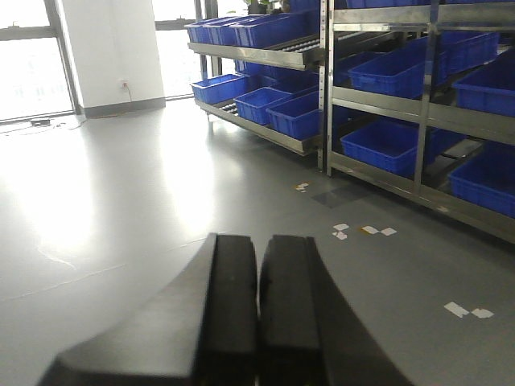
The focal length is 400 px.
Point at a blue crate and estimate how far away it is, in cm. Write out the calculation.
Location: (245, 104)
Edges: (239, 115), (290, 96)
Apparent size = sqrt((290 - 239)**2 + (115 - 96)**2) = 54 px
True size ~ 42.0 cm
Distance from the camera = focal length * true size / apparent size = 400 * 42.0 / 54 = 311.1 cm
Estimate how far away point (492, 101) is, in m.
1.49
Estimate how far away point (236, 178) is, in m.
2.49
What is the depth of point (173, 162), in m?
2.80
